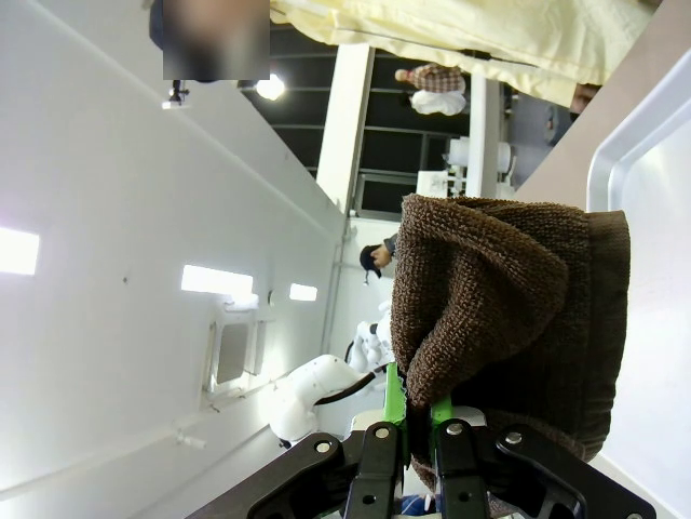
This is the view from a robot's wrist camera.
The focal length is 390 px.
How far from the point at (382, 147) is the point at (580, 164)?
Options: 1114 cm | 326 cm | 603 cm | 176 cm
603 cm
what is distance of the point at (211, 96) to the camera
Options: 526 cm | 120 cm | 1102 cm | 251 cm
251 cm
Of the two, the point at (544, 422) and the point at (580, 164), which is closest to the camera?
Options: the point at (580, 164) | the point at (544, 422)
the point at (544, 422)
